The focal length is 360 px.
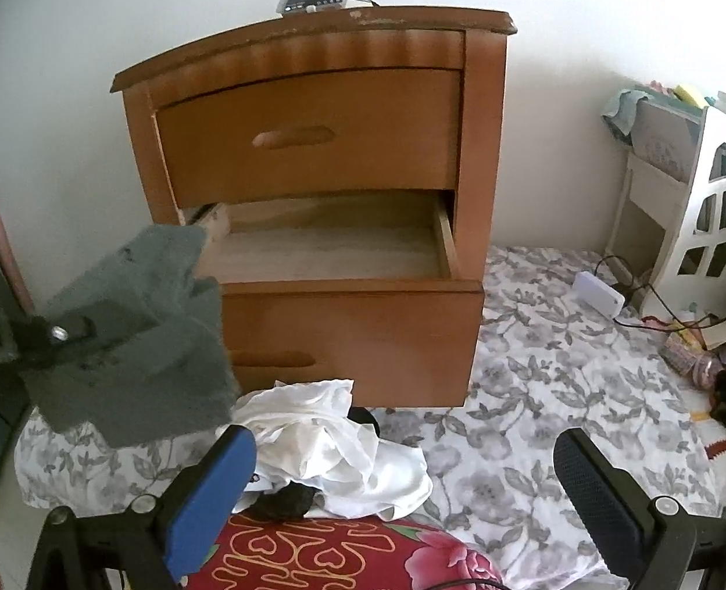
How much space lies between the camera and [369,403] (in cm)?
34.8

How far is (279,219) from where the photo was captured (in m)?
0.57

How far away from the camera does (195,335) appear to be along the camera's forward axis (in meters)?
0.15

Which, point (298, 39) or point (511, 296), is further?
point (511, 296)

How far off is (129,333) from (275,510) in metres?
0.19

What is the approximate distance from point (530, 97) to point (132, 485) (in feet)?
3.33

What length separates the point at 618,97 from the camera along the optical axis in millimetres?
510

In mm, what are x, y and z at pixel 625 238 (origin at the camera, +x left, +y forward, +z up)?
(-681, 744, 166)

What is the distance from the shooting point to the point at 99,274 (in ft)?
0.51

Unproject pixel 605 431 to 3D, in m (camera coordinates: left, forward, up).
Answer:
(-0.348, 0.402, -0.194)

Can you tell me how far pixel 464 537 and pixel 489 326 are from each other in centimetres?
36.5

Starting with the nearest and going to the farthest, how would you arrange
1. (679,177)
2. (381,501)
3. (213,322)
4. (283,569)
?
1. (213,322)
2. (283,569)
3. (381,501)
4. (679,177)

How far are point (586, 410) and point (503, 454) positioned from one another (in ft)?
0.52

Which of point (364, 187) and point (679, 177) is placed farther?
point (679, 177)

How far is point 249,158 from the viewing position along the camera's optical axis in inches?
16.02

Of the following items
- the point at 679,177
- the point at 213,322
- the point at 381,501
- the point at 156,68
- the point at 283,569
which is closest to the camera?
the point at 213,322

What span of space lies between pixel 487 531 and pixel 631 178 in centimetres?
81.1

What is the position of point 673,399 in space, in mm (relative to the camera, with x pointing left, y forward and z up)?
(-522, 415, -168)

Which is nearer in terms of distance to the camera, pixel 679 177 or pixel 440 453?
pixel 440 453

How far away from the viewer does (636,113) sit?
49.9 cm

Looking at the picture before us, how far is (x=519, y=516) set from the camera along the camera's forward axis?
33.4cm

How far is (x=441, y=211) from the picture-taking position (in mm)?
447

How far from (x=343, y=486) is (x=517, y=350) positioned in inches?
15.19
